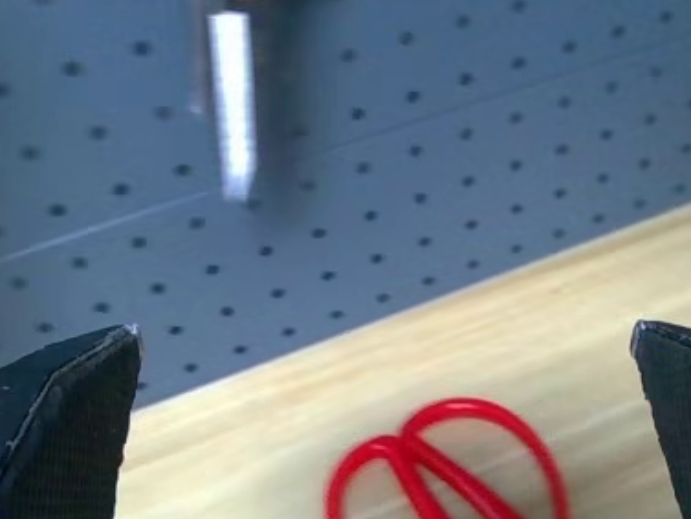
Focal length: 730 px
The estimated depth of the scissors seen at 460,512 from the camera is 268 millimetres.
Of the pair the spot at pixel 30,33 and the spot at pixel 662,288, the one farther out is the spot at pixel 662,288.
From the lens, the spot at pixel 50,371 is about 79 millimetres away.
